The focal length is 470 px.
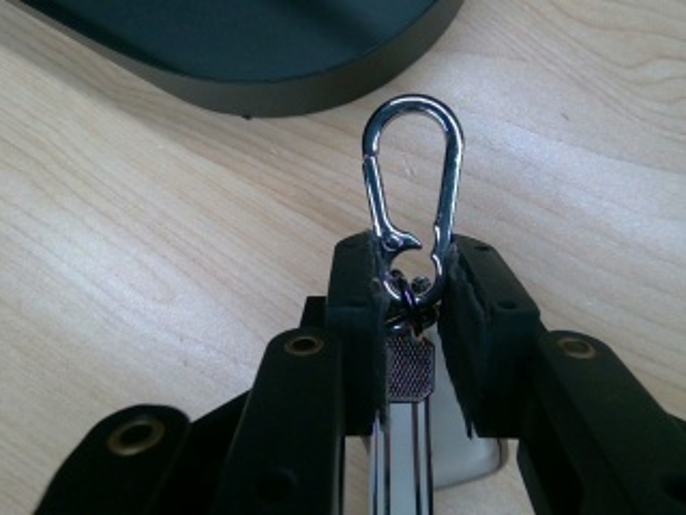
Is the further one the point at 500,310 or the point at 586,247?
the point at 586,247

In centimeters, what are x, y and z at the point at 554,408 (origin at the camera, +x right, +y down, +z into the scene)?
(3.0, 2.1, 6.3)

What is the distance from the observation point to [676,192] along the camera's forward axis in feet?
0.496

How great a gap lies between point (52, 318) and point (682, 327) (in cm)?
21.6

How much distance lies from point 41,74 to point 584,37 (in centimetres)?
19.2

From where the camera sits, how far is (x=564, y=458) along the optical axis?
0.199 ft

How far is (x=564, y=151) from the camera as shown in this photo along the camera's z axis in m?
0.155

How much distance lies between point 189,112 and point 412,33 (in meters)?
0.081

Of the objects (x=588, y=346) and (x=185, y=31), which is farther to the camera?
(x=185, y=31)

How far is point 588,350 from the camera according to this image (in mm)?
70

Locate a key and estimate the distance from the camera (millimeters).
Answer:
[408,430], 92 millimeters

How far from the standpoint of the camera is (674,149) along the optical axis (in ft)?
0.498

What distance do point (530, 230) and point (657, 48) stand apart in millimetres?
78

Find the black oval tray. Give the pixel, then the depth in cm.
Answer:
[273, 80], 13.4 cm

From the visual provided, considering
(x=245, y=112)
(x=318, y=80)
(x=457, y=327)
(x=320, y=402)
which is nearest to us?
(x=320, y=402)

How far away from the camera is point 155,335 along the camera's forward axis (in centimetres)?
16.4

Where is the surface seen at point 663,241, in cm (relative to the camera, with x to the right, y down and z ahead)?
(10.9, -0.5, 15.1)

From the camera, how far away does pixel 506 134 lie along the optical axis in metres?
0.157

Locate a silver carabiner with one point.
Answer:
(412,162)

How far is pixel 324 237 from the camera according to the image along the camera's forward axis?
0.161 m
